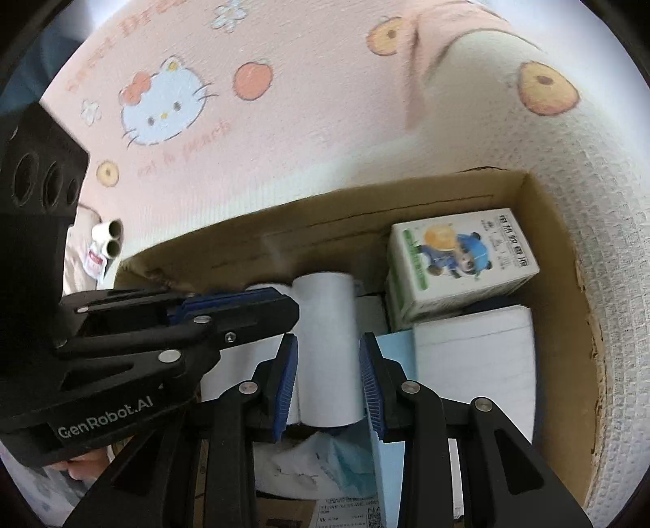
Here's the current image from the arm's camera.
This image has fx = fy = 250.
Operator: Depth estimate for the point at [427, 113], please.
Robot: About 11.3 inches
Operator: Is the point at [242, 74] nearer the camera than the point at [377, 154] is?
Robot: Yes
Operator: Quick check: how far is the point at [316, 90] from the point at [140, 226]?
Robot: About 18.4 inches
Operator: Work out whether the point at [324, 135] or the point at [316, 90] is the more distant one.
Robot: The point at [324, 135]
